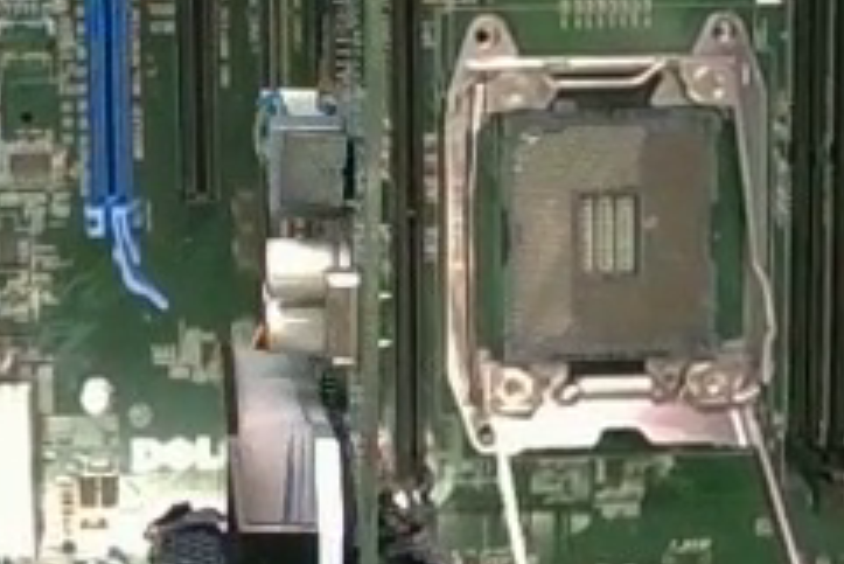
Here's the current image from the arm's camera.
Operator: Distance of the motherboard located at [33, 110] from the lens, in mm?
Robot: Around 321 mm
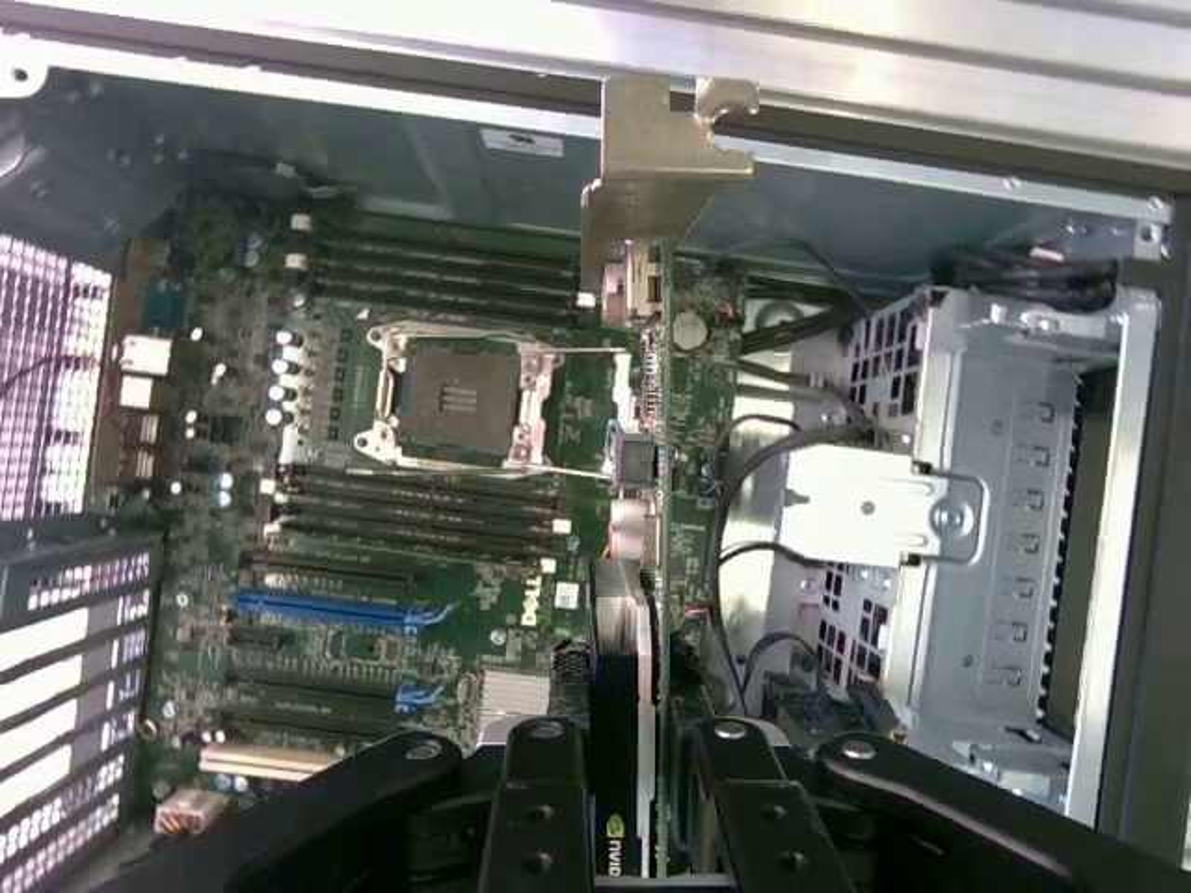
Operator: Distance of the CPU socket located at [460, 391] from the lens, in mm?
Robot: Around 381 mm
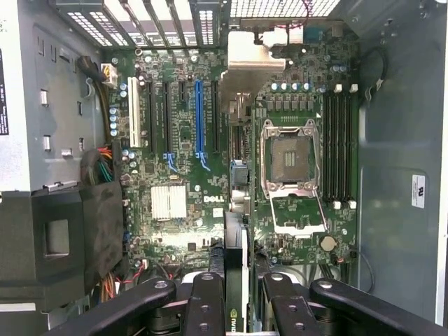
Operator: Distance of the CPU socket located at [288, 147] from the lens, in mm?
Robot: Around 358 mm
